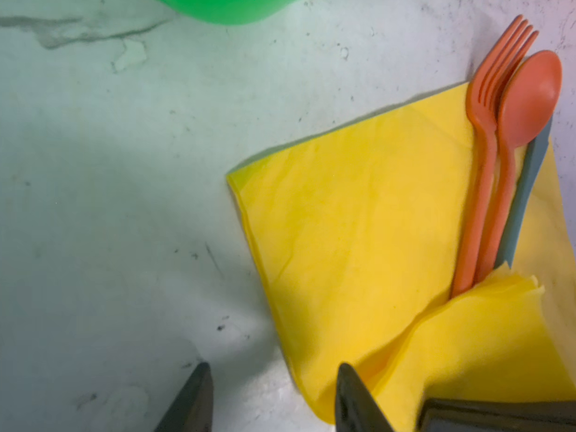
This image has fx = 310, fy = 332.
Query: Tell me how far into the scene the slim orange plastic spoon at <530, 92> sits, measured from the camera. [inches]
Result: Roughly 6.1 in from the viewpoint.
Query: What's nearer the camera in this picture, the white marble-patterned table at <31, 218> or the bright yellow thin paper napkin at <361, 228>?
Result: The nearer one is the white marble-patterned table.
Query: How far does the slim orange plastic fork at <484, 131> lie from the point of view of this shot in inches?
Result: Estimated at 6.0 in.
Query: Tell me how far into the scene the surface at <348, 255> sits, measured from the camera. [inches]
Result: It's 4.7 in away.
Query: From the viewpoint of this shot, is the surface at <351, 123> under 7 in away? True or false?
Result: True
